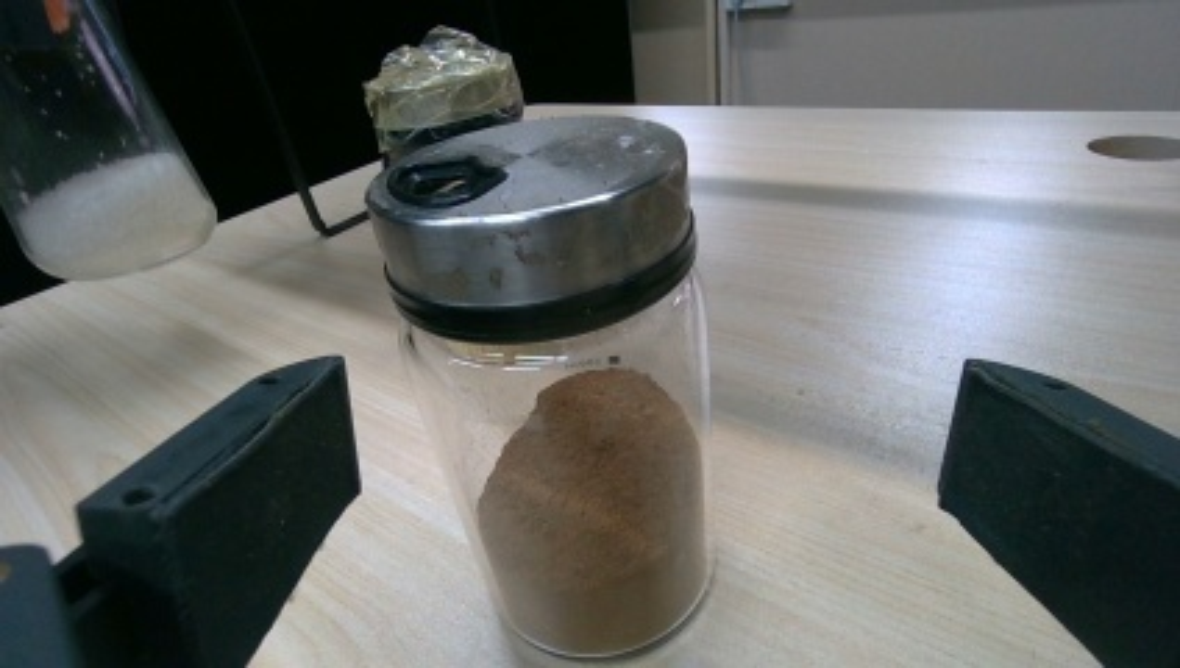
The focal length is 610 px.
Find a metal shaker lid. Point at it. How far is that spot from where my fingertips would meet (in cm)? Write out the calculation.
Where the fingertips would meet: at (636, 369), depth ≈ 11.2 cm
Metal shaker lid: at (530, 215), depth ≈ 8.2 cm
Forward = object depth - fingertip depth = 8.2 - 11.2 = -3.0 cm
Right of the fingertips ≈ -1.7 cm
Down from the fingertips ≈ -2.3 cm
Distance = √(forward² + right² + down²) = √((-3.0)² + (-1.7)² + (-2.3)²) = 4.1 cm
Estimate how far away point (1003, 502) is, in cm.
7.8
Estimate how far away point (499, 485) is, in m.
0.11
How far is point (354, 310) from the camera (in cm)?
30.9
